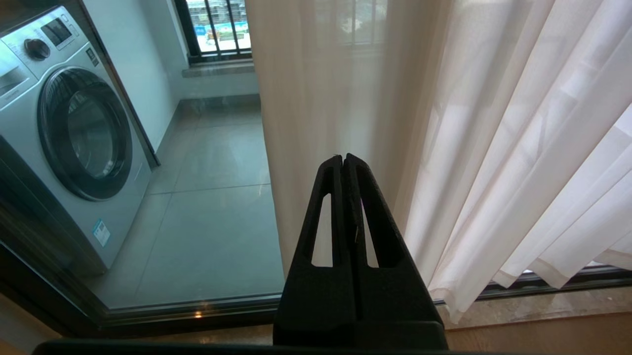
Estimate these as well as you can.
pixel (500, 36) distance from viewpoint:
0.440m
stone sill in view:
yes
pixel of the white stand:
not found
